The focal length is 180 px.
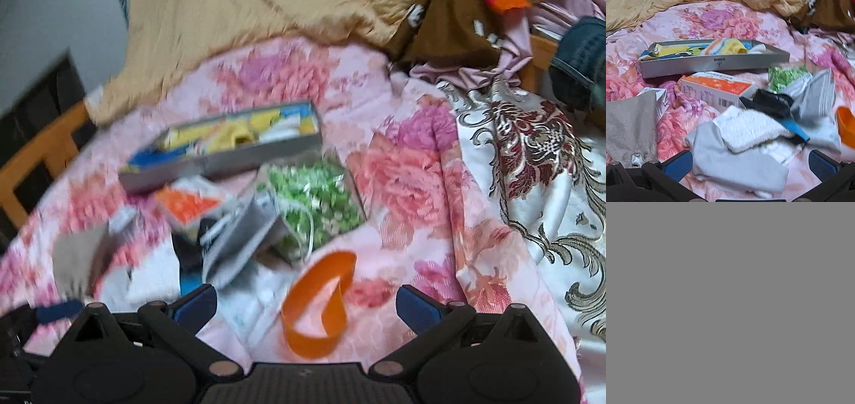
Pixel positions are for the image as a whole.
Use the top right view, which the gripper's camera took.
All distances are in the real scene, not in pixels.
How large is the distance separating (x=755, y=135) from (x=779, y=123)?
0.039 metres

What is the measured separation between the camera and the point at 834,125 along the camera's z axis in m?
0.230

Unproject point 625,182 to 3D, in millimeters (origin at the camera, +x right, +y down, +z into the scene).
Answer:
(-51, 37, 68)

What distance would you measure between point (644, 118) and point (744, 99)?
5.85 inches

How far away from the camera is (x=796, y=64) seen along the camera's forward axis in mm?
379

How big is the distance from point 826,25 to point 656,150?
660 millimetres

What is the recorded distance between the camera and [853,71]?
1.304 ft

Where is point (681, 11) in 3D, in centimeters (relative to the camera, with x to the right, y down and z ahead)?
(-21.5, -37.8, 67.4)

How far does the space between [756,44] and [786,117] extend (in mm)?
439

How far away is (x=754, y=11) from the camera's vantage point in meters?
0.719

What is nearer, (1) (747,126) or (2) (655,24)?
(1) (747,126)

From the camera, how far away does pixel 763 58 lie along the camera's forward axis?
408 millimetres

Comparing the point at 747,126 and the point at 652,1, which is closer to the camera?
the point at 747,126

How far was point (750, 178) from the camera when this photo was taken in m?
0.165

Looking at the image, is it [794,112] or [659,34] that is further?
[659,34]

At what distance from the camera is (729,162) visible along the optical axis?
0.580 ft

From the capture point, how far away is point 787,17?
0.738 metres
